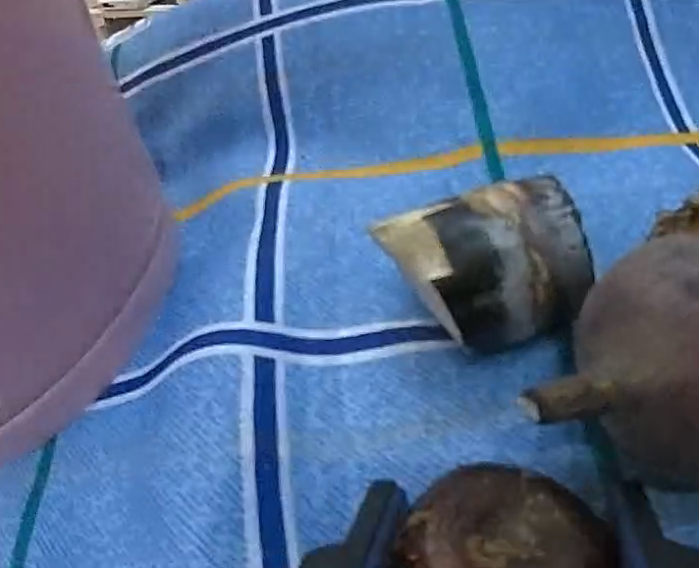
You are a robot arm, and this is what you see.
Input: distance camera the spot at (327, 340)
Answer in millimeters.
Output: ~153 mm.
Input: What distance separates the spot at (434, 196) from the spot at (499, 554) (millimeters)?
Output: ~127 mm.
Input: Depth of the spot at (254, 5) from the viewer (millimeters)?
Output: ~240 mm.
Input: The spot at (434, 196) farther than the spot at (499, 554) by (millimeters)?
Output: ~103 mm.
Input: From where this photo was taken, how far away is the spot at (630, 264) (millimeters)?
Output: ~104 mm.
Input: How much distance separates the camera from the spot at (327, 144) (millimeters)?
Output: ~224 mm.
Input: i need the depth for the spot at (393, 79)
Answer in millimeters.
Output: ~222 mm.
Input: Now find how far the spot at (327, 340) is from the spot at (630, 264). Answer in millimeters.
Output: ~78 mm.
